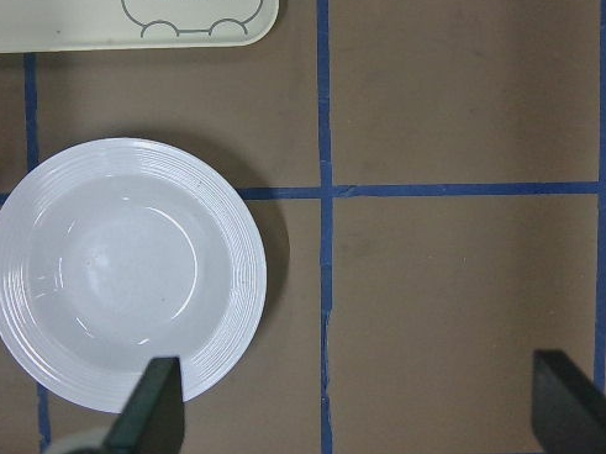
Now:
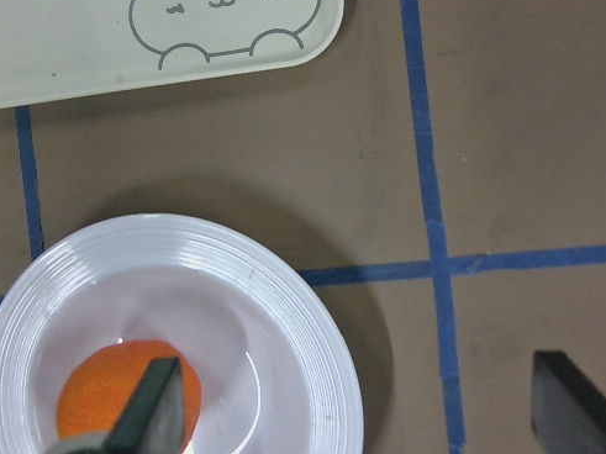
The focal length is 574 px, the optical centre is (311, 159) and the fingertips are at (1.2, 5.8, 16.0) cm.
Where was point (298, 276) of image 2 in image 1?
[231, 188]
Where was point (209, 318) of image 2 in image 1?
[164, 215]
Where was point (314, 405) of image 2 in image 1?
[234, 274]
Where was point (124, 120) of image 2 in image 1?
[110, 71]
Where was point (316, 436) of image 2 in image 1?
[233, 295]
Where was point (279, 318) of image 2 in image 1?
[216, 215]
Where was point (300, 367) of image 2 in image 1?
[227, 248]
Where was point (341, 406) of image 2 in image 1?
[252, 275]
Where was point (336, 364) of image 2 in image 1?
[252, 247]
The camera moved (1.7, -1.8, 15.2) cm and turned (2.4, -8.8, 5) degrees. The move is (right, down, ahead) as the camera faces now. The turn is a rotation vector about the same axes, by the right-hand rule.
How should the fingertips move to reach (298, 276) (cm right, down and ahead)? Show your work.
Same point in image 1: (231, 188)
Lens distortion: small
Corrected for the turn = (231, 188) rotated by (-2.4, 8.8, -5) degrees = (323, 215)
Disparity in y = 215 - 276 = -61 px
Pixels from centre = 215 - 159 = 56 px
Depth = (focal length * move down - pixels from centre * move ahead) / disparity = (574 * (-1.8) - 56 * 15.2) / (-61) = (-1033.2 - 851.2) / (-61) = -1884.4 / (-61) = 30.9 cm
Right of the camera = (x - centre x) * depth / focal length = (298 - 311) * 30.9 / 574 = -0.7 cm
Down from the camera = (y - centre y) * depth / focal length = (276 - 159) * 30.9 / 574 = 6.3 cm
From the fingertips = (right, down, depth) - fingertips = (-0.7, 6.3, 30.9) - (1.2, 5.8, 16.0) = (-1.9, 0.5, 14.9) cm
Between the fingers? no
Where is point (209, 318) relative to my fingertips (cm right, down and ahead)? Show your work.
Same point in image 1: (164, 215)
Lens distortion: small
Corrected for the turn = (164, 215) rotated by (-2.4, 8.8, -5) degrees = (261, 246)
Disparity in y = 246 - 318 = -72 px
Pixels from centre = 246 - 159 = 87 px
Depth = (focal length * move down - pixels from centre * move ahead) / disparity = (574 * (-1.8) - 87 * 15.2) / (-72) = (-1033.2 - 1322.4) / (-72) = -2355.6 / (-72) = 32.7 cm
Right of the camera = (x - centre x) * depth / focal length = (209 - 311) * 32.7 / 574 = -5.8 cm
Down from the camera = (y - centre y) * depth / focal length = (318 - 159) * 32.7 / 574 = 9.1 cm
From the fingertips = (right, down, depth) - fingertips = (-5.8, 9.1, 32.7) - (1.2, 5.8, 16.0) = (-7.0, 3.3, 16.7) cm
Between the fingers? no
